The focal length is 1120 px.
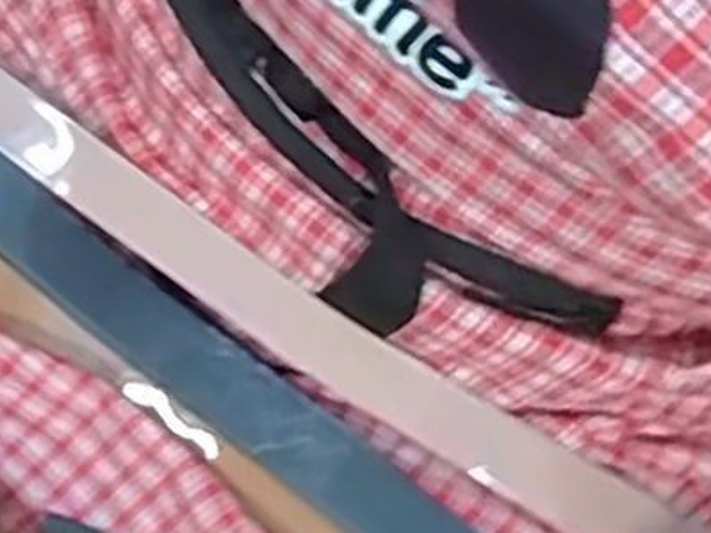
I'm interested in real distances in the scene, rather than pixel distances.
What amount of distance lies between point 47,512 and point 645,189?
9.57 inches

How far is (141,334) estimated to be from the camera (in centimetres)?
35.6

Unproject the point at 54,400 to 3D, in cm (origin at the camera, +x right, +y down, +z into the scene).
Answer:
(-9.8, 4.3, 35.2)

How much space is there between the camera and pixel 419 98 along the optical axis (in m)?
0.269

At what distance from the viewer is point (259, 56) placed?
317 mm

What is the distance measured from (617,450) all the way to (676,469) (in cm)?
1.9

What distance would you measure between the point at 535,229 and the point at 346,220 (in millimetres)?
64

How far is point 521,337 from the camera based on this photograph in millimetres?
327

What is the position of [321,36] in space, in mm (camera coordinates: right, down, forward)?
(-9, -56, 279)

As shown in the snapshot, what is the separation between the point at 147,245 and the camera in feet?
1.511

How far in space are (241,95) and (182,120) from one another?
27 millimetres

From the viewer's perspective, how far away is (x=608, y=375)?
0.327 metres

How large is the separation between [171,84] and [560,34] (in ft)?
0.538

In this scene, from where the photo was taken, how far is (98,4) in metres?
0.349

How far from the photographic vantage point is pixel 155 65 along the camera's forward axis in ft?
1.103

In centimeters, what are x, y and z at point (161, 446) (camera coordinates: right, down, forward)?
(-6.1, 5.7, 34.6)

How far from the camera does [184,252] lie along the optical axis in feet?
1.505
